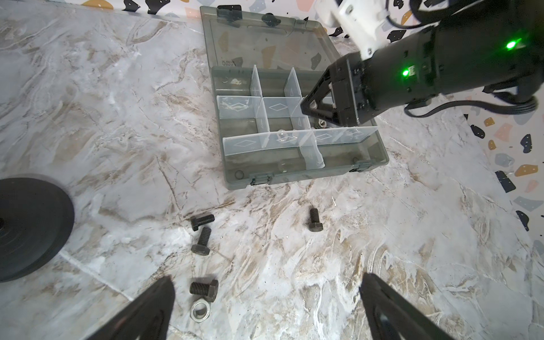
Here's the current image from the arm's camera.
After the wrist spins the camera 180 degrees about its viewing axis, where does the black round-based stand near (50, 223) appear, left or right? right
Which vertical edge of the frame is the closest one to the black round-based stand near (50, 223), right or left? left
